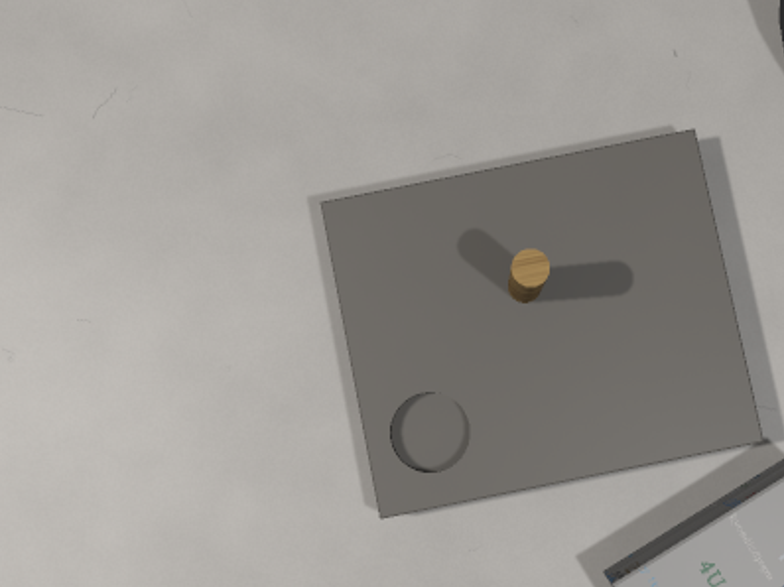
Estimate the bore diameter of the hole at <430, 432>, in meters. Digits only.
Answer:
0.021
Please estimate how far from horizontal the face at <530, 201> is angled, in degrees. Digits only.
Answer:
0
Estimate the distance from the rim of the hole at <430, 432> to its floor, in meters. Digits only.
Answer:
0.005
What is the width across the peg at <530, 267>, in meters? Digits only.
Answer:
0.009
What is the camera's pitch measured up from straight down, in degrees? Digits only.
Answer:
7
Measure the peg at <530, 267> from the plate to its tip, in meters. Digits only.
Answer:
0.039
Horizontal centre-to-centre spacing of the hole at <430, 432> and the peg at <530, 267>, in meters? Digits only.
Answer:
0.045
